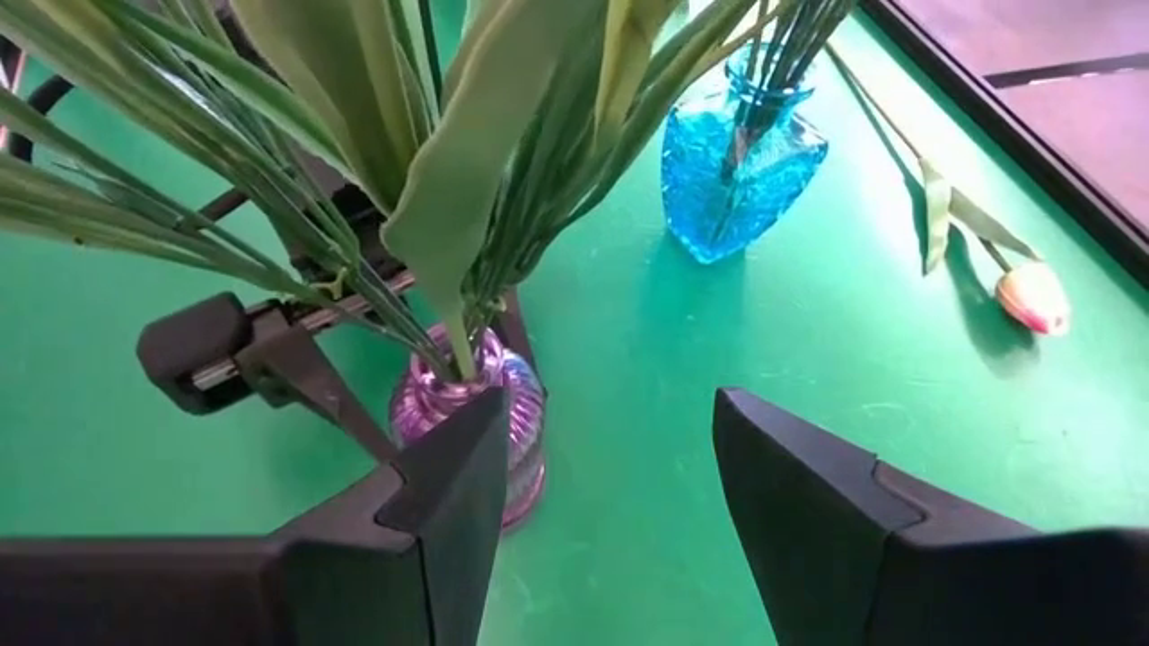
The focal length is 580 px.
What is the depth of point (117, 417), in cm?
30.3
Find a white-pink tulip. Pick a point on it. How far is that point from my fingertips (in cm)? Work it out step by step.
Where the fingertips would meet: at (627, 419), depth ~ 10.9 cm
White-pink tulip: at (1027, 296), depth ~ 35.2 cm
Forward = object depth - fingertip depth = 35.2 - 10.9 = 24.3 cm
Right of the fingertips ~ 26.9 cm
Down from the fingertips ~ -3.3 cm
Straight-line distance = sqrt(forward**2 + right**2 + down**2) = sqrt(24.3**2 + 26.9**2 + (-3.3)**2) = 36.4 cm
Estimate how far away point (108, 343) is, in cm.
32.6
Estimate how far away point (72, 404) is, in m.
0.31
